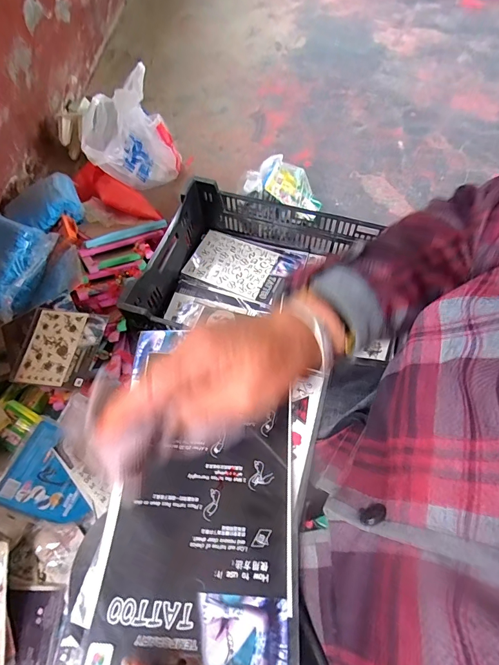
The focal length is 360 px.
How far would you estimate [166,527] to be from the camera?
0.333 meters

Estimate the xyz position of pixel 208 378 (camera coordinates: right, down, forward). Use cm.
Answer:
(-2.4, 2.7, 21.2)

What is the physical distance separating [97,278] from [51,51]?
41.35 inches

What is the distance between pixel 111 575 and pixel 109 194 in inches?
39.64

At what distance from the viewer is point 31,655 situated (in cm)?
56.7

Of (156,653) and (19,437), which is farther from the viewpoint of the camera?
(19,437)

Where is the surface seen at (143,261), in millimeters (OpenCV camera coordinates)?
(-260, -173, 893)

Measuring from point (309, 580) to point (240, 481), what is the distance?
100 mm

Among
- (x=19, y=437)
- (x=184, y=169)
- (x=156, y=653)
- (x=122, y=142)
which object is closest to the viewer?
(x=156, y=653)

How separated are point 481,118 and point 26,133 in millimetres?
1588

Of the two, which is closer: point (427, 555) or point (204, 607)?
point (427, 555)

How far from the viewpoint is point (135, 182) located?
1117 millimetres

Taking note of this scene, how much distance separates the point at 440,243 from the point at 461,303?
0.068m

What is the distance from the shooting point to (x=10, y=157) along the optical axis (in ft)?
3.554

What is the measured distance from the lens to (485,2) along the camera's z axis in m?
1.620

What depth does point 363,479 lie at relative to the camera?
0.258 m

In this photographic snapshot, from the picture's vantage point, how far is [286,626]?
11.37 inches

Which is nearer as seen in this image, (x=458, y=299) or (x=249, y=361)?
(x=249, y=361)

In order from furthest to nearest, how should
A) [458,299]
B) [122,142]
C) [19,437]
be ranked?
[122,142], [19,437], [458,299]

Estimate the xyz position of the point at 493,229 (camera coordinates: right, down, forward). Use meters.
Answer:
(0.177, -0.074, 0.263)

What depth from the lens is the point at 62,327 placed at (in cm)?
78.0

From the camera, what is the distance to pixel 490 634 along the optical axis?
0.486 feet

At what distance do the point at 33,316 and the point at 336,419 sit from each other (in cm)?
71.6
